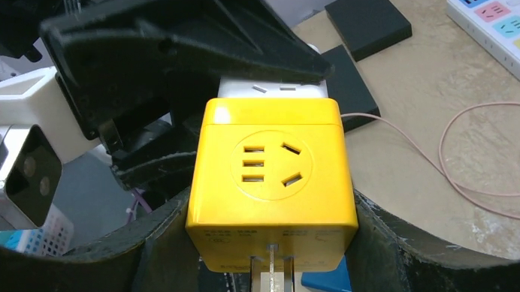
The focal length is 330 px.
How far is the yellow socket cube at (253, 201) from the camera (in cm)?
11.4
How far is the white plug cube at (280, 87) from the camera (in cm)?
16.0
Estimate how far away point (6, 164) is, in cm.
14.3
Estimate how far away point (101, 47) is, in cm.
13.7
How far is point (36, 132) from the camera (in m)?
0.16
